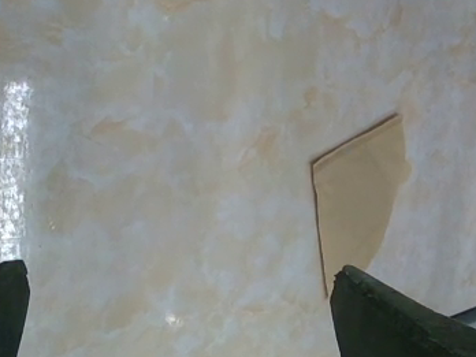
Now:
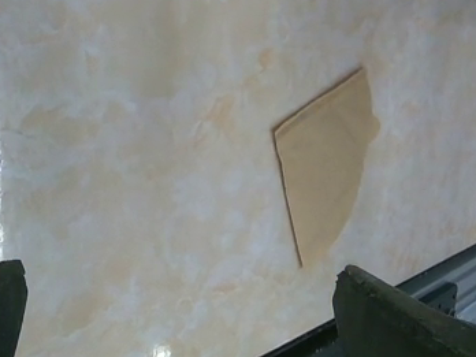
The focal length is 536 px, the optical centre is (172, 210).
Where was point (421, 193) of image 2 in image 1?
[446, 241]
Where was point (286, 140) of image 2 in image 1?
[323, 173]
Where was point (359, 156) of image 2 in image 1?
[389, 197]
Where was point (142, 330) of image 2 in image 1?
[176, 338]
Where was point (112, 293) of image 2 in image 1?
[153, 298]
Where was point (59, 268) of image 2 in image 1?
[109, 268]
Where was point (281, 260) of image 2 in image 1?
[308, 289]
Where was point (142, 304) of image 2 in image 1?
[178, 312]
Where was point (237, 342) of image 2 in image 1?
out of view
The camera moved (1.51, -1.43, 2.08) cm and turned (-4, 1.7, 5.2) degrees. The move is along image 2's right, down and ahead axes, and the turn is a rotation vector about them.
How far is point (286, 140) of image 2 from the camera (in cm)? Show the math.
Same point in image 1: (323, 173)
Lens distortion: small
Without the rotation = (323, 173) rotated by (4, -1.7, -5.2) degrees = (301, 123)
Parallax in y = 123 - 140 = -17 px
Pixels from centre = 123 - 210 = -87 px
Depth = (focal length * move down - pixels from centre * move ahead) / parallax = (536 * (-1.43) - (-87) * 2.08) / (-17) = (-766.48 - (-180.96)) / (-17) = -585.52 / (-17) = 34.4 cm
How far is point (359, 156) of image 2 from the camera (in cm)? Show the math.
Same point in image 1: (389, 197)
Lens distortion: small
Without the rotation = (389, 197) rotated by (4, -1.7, -5.2) degrees = (368, 141)
Parallax in y = 141 - 156 = -15 px
Pixels from centre = 141 - 210 = -69 px
Depth = (focal length * move down - pixels from centre * move ahead) / parallax = (536 * (-1.43) - (-69) * 2.08) / (-15) = (-766.48 - (-143.52)) / (-15) = -622.96 / (-15) = 41.5 cm
